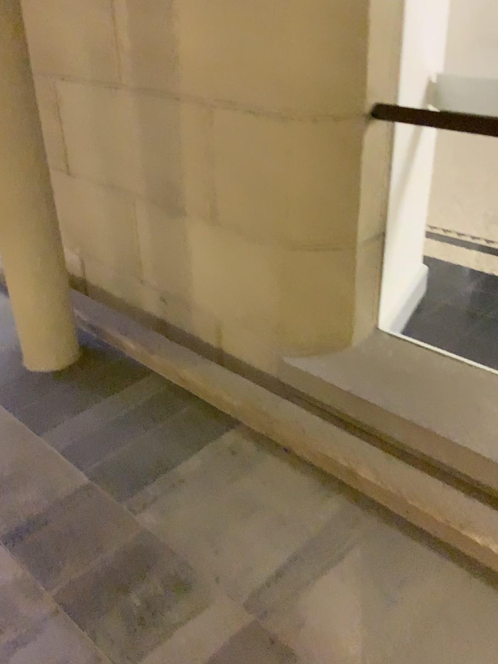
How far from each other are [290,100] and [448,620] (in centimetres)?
144

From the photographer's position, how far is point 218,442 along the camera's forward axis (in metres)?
2.12

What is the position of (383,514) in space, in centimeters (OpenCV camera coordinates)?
(37, 50, 184)

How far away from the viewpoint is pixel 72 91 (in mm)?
2701

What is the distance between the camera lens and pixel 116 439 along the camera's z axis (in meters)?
2.14

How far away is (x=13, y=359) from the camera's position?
2579mm

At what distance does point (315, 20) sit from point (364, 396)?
113cm

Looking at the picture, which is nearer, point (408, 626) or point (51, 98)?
point (408, 626)

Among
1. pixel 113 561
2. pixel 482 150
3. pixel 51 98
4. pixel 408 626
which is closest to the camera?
pixel 408 626

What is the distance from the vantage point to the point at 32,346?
2.48 metres

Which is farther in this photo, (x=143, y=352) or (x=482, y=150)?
(x=482, y=150)

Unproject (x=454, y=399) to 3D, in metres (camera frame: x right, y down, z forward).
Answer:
(0.64, 0.21, 2.08)

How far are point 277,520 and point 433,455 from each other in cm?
52

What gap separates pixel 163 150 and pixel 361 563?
1.57 meters

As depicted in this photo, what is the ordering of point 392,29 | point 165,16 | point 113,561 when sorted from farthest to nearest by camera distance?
point 165,16 → point 392,29 → point 113,561

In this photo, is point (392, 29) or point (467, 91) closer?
point (392, 29)

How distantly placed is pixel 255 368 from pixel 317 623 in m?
1.09

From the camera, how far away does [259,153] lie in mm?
2094

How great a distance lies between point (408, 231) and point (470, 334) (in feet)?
1.93

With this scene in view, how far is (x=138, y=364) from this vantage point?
250cm

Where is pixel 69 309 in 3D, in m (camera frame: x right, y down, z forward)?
(-0.75, -0.10, 2.74)

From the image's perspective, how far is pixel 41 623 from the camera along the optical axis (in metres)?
1.57

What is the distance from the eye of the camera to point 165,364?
242cm
